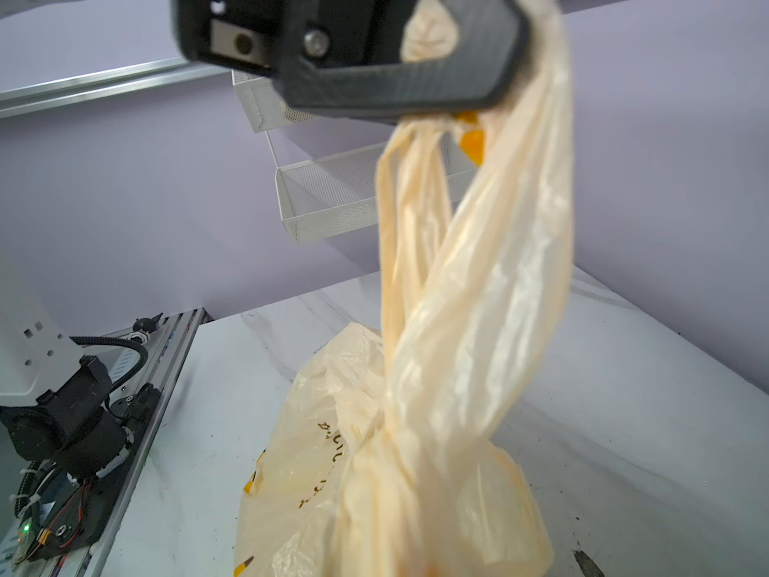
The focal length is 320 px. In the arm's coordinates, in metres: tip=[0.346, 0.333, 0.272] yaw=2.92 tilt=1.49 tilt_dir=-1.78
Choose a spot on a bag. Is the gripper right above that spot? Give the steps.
Bag: pixel (383, 487)
Where the gripper would land: below the picture
Error right in the picture ~ 0.002 m
Error up in the picture ~ -0.014 m (measured in the arm's xy plane; from this camera angle, the point appears above the landing spot)
Picture right, in the arm's axes = (cos(yaw), sin(yaw)) = (cos(2.92), sin(2.92)) = (-0.976, 0.220)
Picture up, in the arm's axes = (-sin(yaw), cos(yaw)) = (-0.220, -0.976)
Move = error right * picture right + error up * picture up = 0.002 * (-0.976, 0.220) + (-0.014) * (-0.220, -0.976) = (0.001, 0.014) m
New position = tip + move = (0.346, 0.333) + (0.001, 0.014) = (0.347, 0.347) m
Distance to move = sqrt(0.001**2 + 0.014**2) = 0.014 m
Lined up (within 0.02 m)? 0.014 < 0.02, so yes
